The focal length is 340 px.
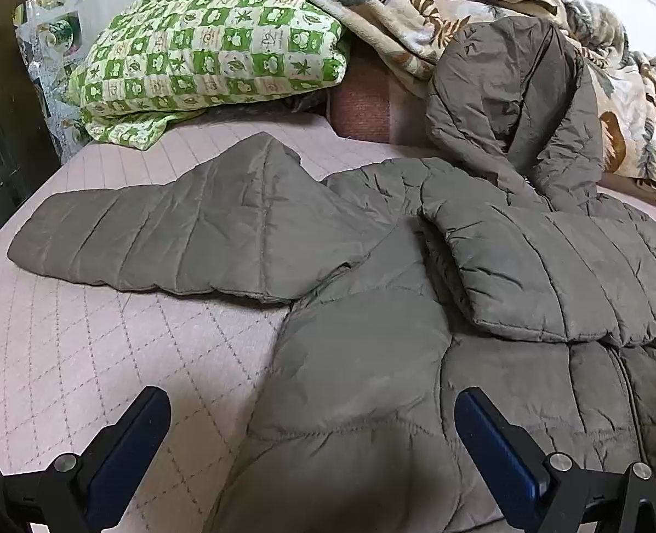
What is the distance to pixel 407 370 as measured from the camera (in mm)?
179

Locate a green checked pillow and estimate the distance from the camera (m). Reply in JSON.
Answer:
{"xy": [211, 52], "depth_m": 0.395}

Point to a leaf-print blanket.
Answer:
[425, 1]

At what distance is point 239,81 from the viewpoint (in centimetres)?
43.0

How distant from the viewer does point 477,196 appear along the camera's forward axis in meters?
0.32

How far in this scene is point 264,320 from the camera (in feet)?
0.80

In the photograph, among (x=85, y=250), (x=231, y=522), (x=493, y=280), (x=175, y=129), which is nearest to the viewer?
(x=231, y=522)

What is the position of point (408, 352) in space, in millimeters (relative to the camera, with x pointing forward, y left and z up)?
(188, -47, -49)

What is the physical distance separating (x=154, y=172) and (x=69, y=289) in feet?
0.74

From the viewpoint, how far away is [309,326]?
0.20 meters

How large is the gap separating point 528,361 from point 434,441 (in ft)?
0.28

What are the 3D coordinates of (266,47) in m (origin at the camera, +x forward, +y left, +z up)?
(0.385, 0.080, 0.300)

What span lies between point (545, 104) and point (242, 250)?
0.46 meters

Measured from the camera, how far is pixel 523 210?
24.2cm

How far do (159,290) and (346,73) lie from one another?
442 mm

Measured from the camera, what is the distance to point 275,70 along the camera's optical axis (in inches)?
16.16

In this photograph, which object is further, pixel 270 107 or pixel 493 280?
pixel 270 107

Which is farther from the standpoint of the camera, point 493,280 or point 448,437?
point 493,280

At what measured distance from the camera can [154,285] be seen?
246 millimetres

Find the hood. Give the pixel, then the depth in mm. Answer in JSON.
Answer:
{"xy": [513, 107], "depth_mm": 388}

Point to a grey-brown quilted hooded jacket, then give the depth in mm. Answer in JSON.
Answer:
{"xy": [370, 408], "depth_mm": 162}

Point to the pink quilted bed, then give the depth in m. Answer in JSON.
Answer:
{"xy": [41, 353], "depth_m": 0.209}
